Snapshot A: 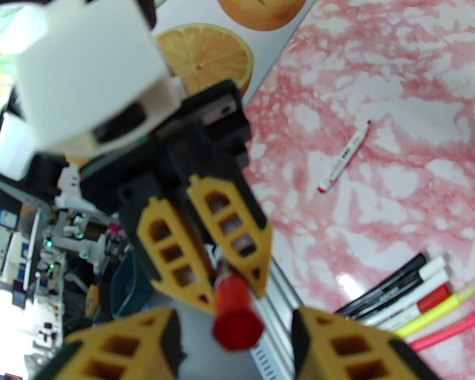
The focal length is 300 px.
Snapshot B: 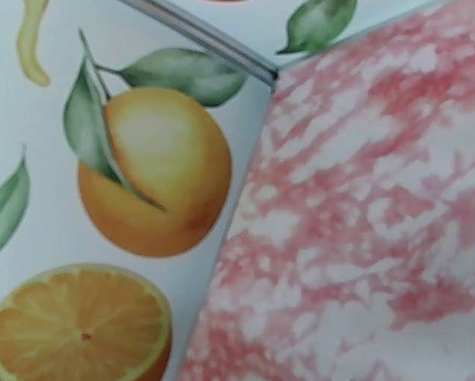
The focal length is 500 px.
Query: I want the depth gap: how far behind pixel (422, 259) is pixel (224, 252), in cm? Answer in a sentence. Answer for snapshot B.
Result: Pixel (224, 252) is more remote from the camera than pixel (422, 259) by 31.8 cm.
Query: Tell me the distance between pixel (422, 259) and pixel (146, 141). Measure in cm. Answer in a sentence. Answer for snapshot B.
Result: A string stretched from pixel (422, 259) to pixel (146, 141) would measure 50.7 cm.
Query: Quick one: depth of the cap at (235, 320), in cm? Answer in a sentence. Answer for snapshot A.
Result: From the look of it, the cap at (235, 320) is 8.3 cm from the camera.
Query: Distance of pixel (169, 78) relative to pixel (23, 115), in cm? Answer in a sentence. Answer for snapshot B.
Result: A straight line from pixel (23, 115) to pixel (169, 78) would be 25.3 cm long.
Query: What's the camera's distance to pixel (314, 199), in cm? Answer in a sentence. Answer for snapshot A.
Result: Relative to the camera, pixel (314, 199) sits at a depth of 44.4 cm.
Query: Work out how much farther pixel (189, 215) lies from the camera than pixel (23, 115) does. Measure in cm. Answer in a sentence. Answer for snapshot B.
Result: Along the optical axis, pixel (189, 215) lies beyond pixel (23, 115) by 12.9 cm.
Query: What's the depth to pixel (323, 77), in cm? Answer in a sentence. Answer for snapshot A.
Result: In camera coordinates, pixel (323, 77) has a depth of 50.1 cm.
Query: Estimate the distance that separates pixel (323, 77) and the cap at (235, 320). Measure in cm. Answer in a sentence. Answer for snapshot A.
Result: Between pixel (323, 77) and the cap at (235, 320), the distance is 51.1 cm.
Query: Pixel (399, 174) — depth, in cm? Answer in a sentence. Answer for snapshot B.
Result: Along the camera's viewing axis, pixel (399, 174) is 49.2 cm out.
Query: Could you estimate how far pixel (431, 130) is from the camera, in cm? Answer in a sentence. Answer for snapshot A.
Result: From the lens, pixel (431, 130) is about 30.7 cm away.
